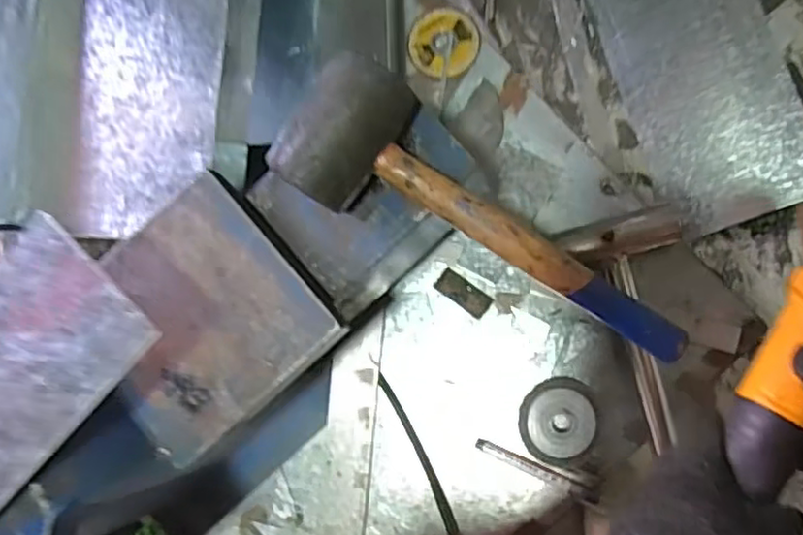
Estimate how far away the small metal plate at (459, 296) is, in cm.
62.9
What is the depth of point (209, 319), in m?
0.447
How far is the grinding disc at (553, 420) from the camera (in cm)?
60.6
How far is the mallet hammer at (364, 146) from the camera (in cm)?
46.3
